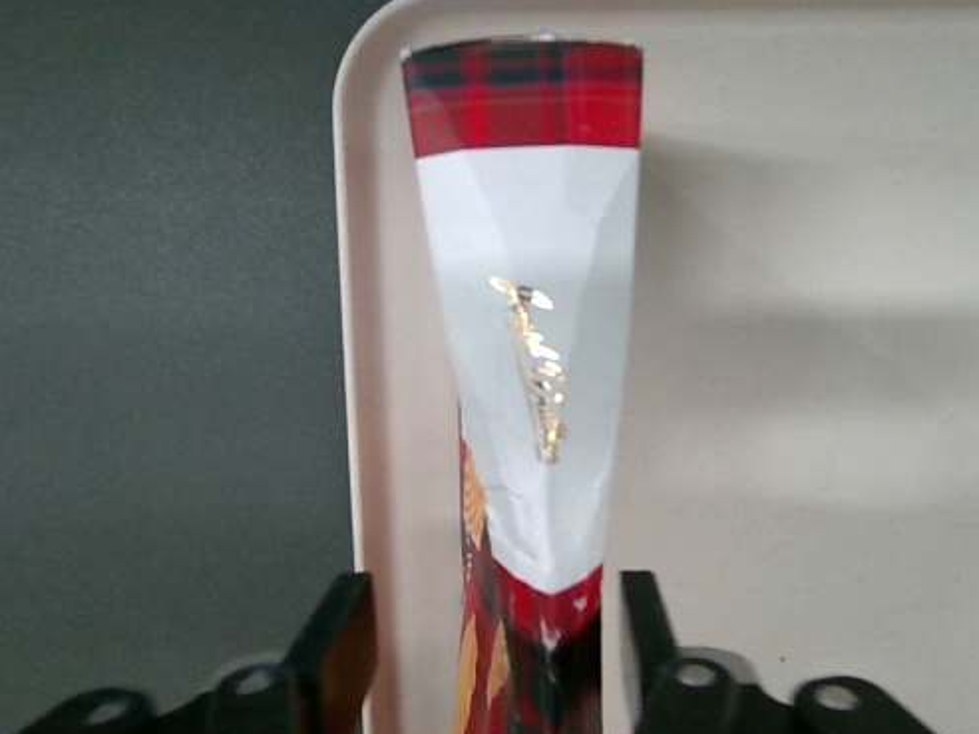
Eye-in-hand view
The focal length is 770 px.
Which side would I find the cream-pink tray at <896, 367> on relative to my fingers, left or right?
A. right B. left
A.

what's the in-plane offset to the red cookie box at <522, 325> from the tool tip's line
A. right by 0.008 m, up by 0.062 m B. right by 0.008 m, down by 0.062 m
A.

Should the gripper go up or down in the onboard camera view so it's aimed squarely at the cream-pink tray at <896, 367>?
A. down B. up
B.

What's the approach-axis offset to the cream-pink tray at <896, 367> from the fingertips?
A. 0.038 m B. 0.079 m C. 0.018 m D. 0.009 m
B.

